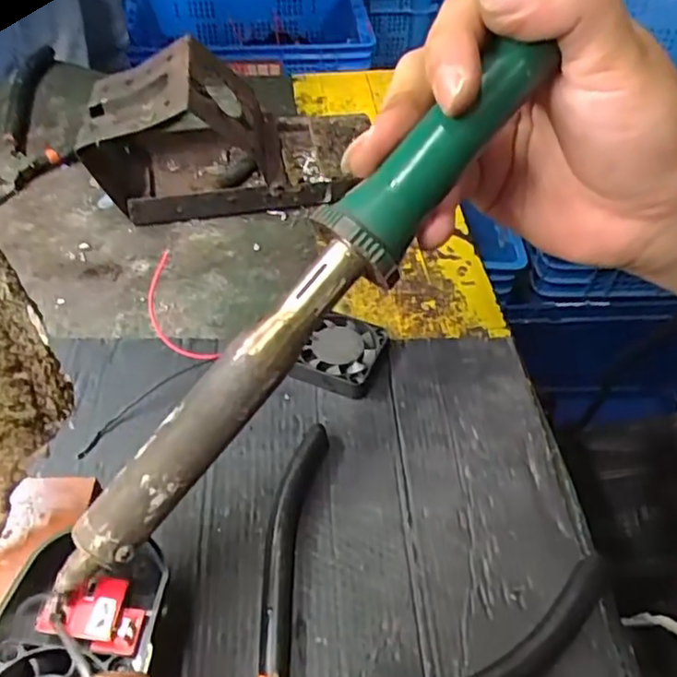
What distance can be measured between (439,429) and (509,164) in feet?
0.38

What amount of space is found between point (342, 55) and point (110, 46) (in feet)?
1.76

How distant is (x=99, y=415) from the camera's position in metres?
0.28

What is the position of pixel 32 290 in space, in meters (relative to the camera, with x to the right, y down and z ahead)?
(-0.163, -0.026, 0.343)

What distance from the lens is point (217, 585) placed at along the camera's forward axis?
0.24 m

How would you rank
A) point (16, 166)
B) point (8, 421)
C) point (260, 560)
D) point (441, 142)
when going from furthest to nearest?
point (16, 166)
point (260, 560)
point (8, 421)
point (441, 142)

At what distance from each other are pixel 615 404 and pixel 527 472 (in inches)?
39.95

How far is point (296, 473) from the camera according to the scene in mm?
258

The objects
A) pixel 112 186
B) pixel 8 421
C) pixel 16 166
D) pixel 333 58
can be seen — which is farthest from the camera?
pixel 333 58

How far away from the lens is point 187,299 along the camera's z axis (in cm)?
34.3

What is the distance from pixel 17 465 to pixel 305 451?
0.11 metres

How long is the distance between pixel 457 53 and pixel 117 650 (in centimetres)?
20.8

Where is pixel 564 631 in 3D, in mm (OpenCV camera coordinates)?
(79, 102, 224)

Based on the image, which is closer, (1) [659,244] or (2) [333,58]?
(1) [659,244]

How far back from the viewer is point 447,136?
0.643 ft

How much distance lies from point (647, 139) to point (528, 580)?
16.1 centimetres

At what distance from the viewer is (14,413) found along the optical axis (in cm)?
21.7

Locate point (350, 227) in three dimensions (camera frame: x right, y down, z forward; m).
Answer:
(0.003, -0.033, 0.190)

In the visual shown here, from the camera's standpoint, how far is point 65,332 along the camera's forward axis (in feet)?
1.07

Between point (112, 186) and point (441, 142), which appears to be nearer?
point (441, 142)

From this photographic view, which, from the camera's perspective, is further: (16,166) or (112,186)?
(16,166)

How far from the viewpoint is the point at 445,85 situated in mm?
189

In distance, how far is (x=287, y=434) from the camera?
284 millimetres
